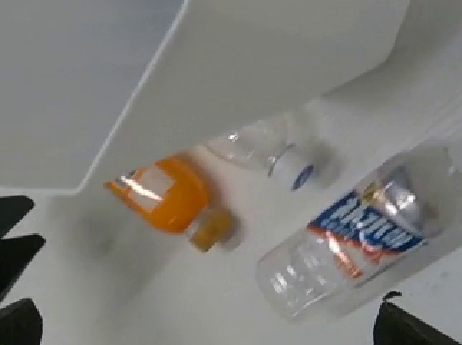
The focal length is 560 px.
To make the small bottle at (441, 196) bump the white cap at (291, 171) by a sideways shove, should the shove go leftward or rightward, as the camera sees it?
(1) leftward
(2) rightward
1
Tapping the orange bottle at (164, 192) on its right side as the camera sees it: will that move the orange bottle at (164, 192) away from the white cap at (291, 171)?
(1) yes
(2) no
1
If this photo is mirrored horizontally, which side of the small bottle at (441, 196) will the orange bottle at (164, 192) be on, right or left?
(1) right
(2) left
1
